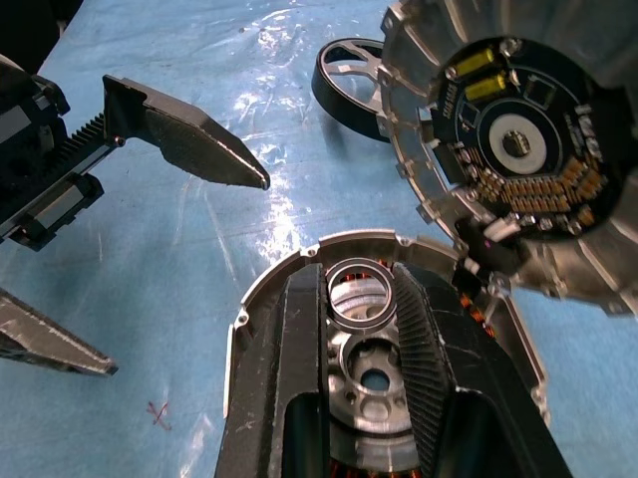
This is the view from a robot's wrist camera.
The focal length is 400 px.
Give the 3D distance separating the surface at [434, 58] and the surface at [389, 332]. 3.2in
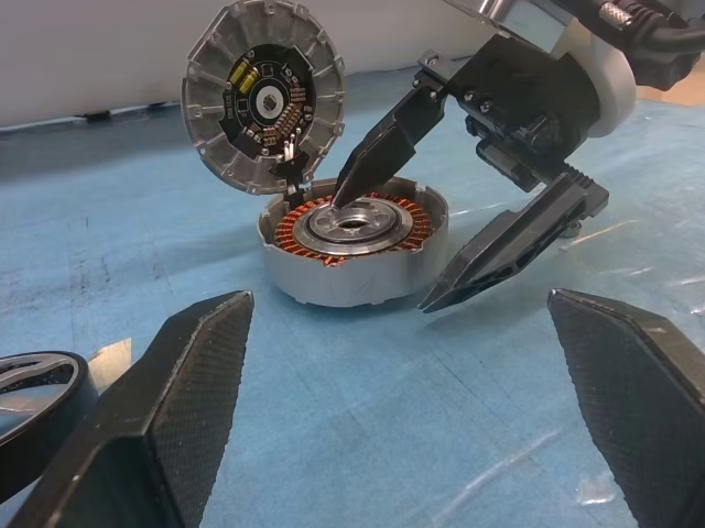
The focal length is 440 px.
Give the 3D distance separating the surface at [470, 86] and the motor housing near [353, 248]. 3.3in
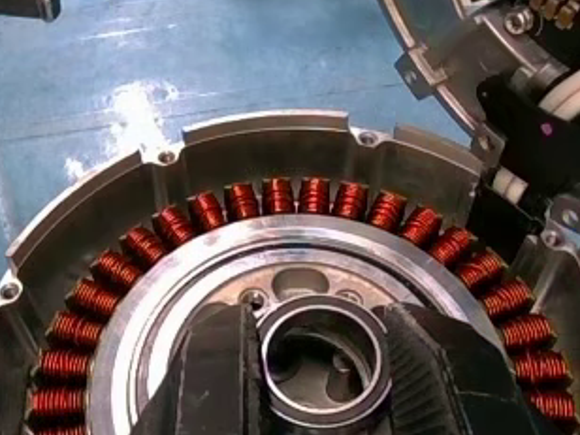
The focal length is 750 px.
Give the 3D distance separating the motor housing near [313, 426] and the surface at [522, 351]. 1.5in
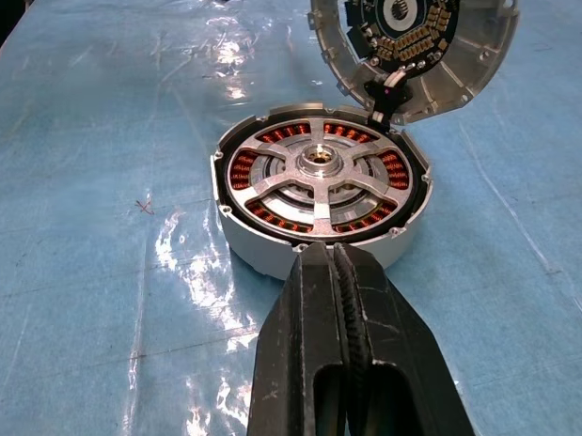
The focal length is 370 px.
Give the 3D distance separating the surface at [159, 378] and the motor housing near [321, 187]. 3.7in
